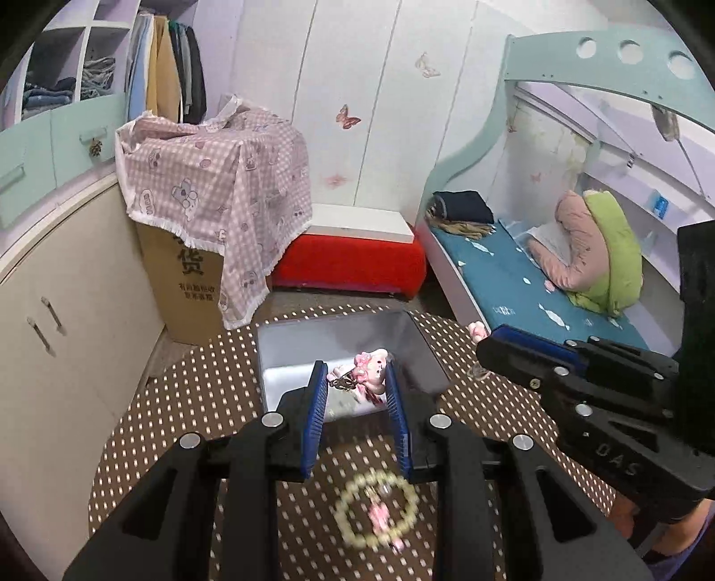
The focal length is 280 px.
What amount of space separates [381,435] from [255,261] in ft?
2.246

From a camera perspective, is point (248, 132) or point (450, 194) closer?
point (248, 132)

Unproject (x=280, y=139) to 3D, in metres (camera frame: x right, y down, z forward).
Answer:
(-0.311, -0.639, 0.940)

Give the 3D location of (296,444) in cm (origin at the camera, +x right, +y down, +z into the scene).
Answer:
(-1.8, 4.2, 7.2)

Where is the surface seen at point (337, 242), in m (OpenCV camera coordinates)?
(-0.099, -0.269, 1.268)

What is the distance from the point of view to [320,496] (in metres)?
0.181

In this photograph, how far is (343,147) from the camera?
1.306m

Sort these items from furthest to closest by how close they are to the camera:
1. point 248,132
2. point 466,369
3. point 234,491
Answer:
point 248,132
point 466,369
point 234,491

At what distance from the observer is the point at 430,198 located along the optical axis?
57.12 inches

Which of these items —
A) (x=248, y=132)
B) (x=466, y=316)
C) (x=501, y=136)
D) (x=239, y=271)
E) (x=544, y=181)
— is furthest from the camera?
(x=544, y=181)

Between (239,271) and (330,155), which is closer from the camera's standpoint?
(239,271)

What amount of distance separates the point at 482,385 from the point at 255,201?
74.6 cm

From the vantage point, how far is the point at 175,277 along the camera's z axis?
860 millimetres

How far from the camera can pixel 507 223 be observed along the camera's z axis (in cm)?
159.5

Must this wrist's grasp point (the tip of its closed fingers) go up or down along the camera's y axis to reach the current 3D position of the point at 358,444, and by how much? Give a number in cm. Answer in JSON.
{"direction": "down", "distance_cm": 9.3}

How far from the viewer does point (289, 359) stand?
0.862 ft

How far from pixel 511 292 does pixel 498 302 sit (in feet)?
0.457

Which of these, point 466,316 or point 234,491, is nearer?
point 234,491

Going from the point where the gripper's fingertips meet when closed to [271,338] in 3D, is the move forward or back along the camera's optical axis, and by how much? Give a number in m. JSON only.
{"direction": "forward", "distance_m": 0.102}

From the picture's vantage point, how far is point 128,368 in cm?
73.6

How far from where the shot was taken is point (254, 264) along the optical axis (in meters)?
0.783

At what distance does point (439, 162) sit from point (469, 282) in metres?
0.775

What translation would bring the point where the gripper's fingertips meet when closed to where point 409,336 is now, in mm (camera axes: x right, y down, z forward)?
(50, 1, 135)

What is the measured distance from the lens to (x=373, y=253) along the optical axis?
1327mm

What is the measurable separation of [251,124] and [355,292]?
1.036 m

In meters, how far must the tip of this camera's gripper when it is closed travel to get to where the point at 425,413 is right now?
0.051

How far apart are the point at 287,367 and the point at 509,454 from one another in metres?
0.239
